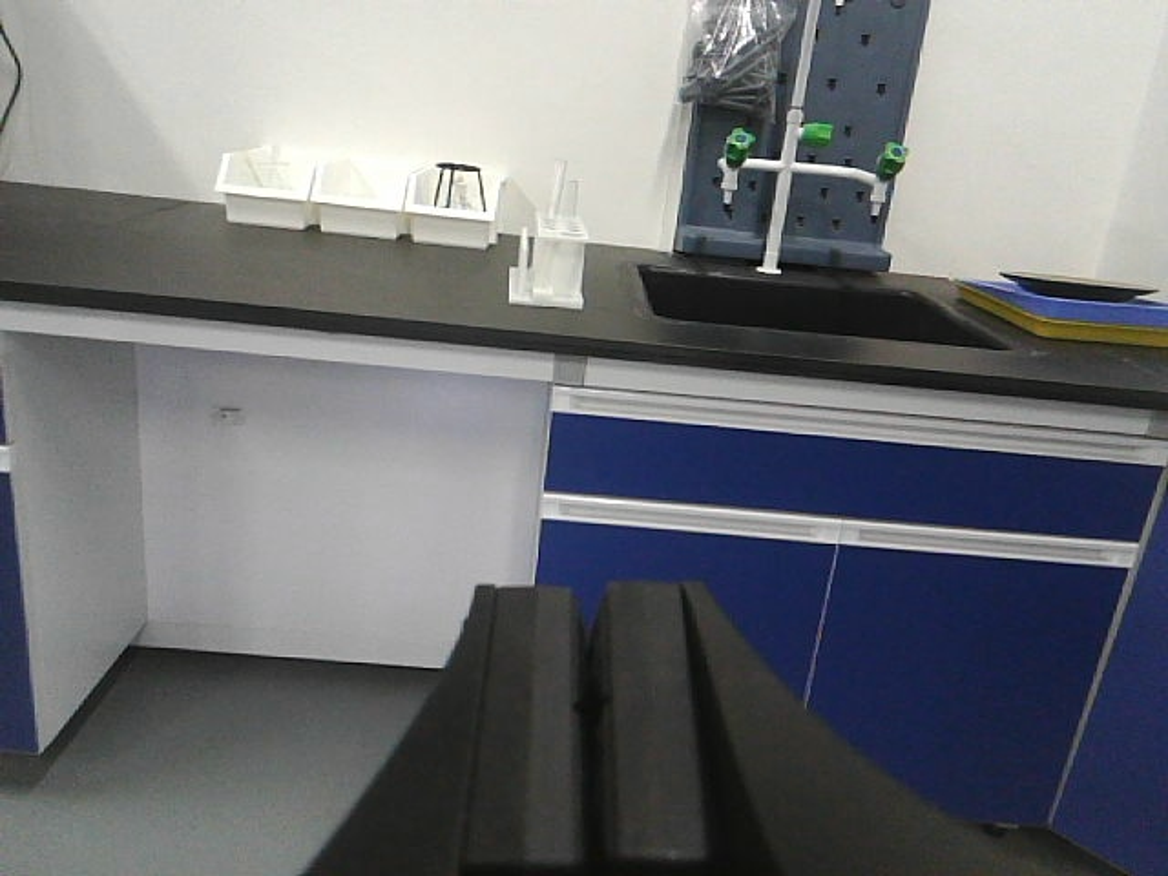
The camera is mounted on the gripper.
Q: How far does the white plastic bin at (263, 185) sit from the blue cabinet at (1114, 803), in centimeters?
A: 163.2 cm
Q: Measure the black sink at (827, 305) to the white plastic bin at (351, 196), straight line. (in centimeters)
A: 89.9 cm
